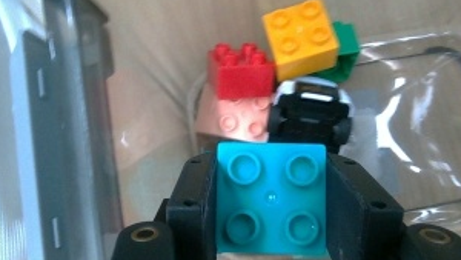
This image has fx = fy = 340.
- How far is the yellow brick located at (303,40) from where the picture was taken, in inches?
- It's 6.7 in away.
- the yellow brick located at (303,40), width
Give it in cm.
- Around 3.1 cm across.
